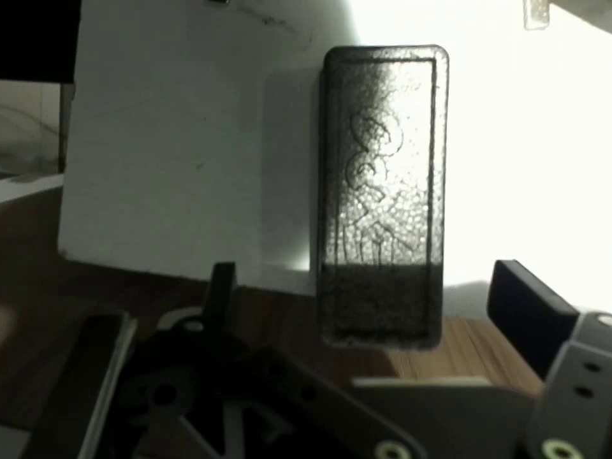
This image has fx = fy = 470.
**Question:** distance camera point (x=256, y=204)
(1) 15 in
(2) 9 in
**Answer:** (2) 9 in

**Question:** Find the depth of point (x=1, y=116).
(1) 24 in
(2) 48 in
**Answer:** (2) 48 in

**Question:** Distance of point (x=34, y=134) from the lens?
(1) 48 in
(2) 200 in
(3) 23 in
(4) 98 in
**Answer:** (1) 48 in

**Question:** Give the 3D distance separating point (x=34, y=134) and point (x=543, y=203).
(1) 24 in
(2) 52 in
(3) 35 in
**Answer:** (2) 52 in

